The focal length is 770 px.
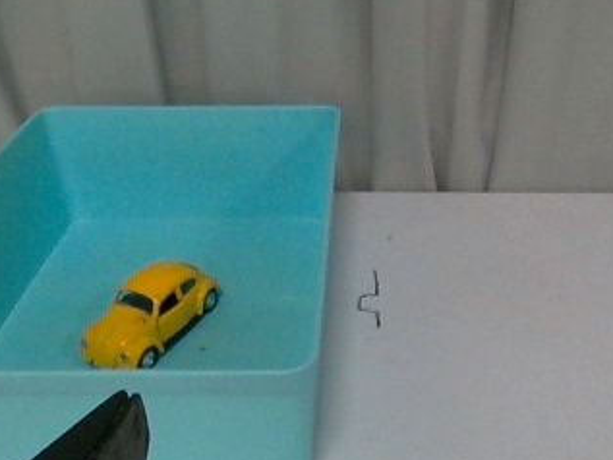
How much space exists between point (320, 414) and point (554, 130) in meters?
0.290

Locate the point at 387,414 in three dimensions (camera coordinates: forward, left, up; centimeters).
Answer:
(45.5, -4.9, -10.9)

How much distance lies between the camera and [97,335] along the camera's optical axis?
45.8cm

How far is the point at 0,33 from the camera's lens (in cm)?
59.3

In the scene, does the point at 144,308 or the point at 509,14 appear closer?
the point at 144,308

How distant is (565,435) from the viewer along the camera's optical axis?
17.10 inches

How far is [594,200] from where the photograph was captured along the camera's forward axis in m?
0.656

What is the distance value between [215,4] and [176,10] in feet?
0.125

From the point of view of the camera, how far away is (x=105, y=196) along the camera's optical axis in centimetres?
63.2

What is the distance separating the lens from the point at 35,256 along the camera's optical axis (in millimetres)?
596

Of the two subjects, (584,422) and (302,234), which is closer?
(584,422)

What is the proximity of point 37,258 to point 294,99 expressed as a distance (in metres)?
0.227

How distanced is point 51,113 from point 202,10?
136mm

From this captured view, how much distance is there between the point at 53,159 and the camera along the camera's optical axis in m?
0.617

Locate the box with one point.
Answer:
[221, 428]

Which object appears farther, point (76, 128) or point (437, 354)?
point (76, 128)

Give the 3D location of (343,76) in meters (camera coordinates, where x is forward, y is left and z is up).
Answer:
(0.583, -0.029, 0.116)

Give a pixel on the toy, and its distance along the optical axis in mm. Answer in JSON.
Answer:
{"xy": [149, 314], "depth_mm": 464}

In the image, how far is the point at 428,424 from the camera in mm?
448
